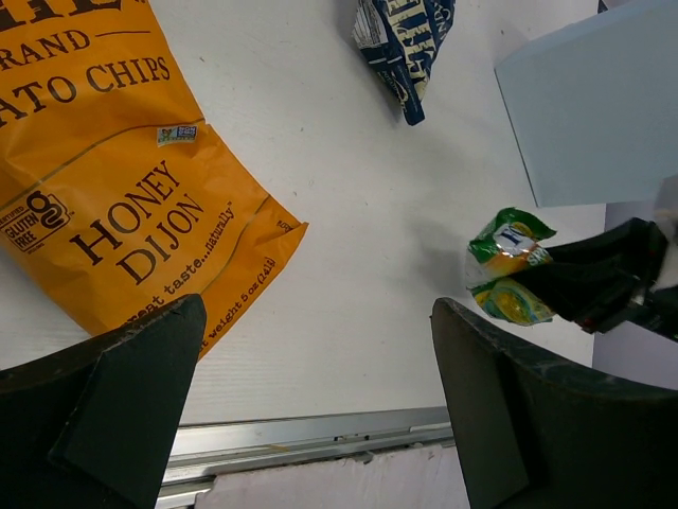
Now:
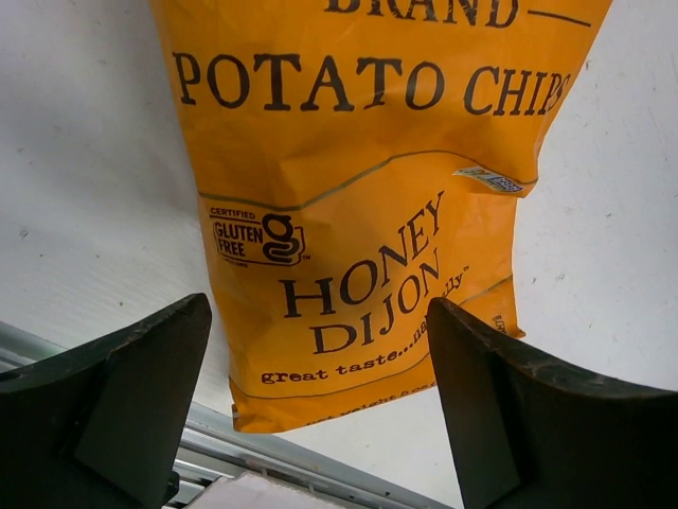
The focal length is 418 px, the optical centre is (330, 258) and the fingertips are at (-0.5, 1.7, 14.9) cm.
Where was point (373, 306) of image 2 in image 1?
[149, 230]
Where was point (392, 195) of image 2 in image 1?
[114, 166]
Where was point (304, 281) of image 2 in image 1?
[84, 231]
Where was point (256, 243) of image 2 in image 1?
[36, 223]
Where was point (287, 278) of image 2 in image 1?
[73, 235]
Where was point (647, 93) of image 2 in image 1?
[252, 56]
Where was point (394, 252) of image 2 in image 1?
[142, 197]
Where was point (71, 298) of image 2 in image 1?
out of view
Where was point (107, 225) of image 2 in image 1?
out of view
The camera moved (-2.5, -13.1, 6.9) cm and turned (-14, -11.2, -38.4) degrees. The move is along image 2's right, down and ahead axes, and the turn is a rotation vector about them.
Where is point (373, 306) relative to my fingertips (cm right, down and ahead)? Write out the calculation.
Match in image 1: (149, 230)
Lens distortion: small
With the camera's turn undone = (149, 230) rotated by (14, 11.2, 38.4) degrees = (314, 51)
Parallax in y = 51 - 306 = -255 px
Pixels from centre = 51 - 258 = -207 px
Depth = (focal length × move down - pixels from centre × move ahead) / parallax = (418 × (-13.1) - (-207) × 6.9) / (-255) = (-5475.8 - (-1428.3)) / (-255) = -4047.5 / (-255) = 15.9 cm
Right of the camera = (x - centre x) × depth / focal length = (373 - 330) × 15.9 / 418 = 1.6 cm
Down from the camera = (y - centre y) × depth / focal length = (306 - 258) × 15.9 / 418 = 1.8 cm
From the fingertips = (right, down, depth) - fingertips = (1.6, 1.8, 15.9) - (-0.5, 1.7, 14.9) = (2.1, 0.1, 1.0) cm
Between the fingers? maybe
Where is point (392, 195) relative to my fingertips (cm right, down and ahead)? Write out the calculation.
Match in image 1: (114, 166)
Lens distortion: small
With the camera's turn undone = (114, 166) rotated by (14, 11.2, 38.4) degrees = (325, -32)
Parallax in y = -32 - 195 = -227 px
Pixels from centre = -32 - 258 = -290 px
Depth = (focal length × move down - pixels from centre × move ahead) / parallax = (418 × (-13.1) - (-290) × 6.9) / (-227) = (-5475.8 - (-2001)) / (-227) = -3474.8 / (-227) = 15.3 cm
Right of the camera = (x - centre x) × depth / focal length = (392 - 330) × 15.3 / 418 = 2.3 cm
Down from the camera = (y - centre y) × depth / focal length = (195 - 258) × 15.3 / 418 = -2.3 cm
From the fingertips = (right, down, depth) - fingertips = (2.3, -2.3, 15.3) - (-0.5, 1.7, 14.9) = (2.8, -4.0, 0.4) cm
Between the fingers? no
